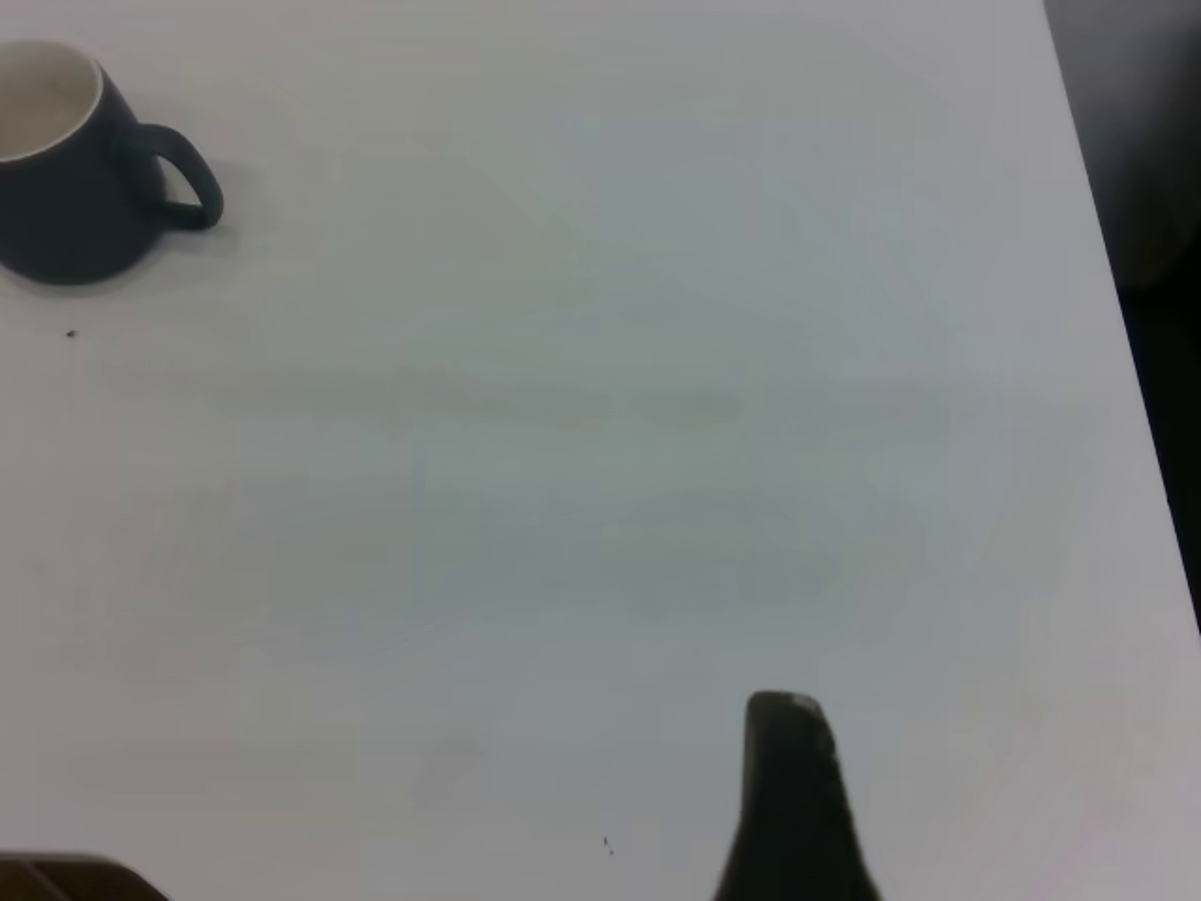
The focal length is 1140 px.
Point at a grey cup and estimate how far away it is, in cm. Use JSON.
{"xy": [66, 179], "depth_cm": 51.0}
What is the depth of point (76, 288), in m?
0.563
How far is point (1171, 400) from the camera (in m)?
0.824
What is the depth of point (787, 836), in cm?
9.5
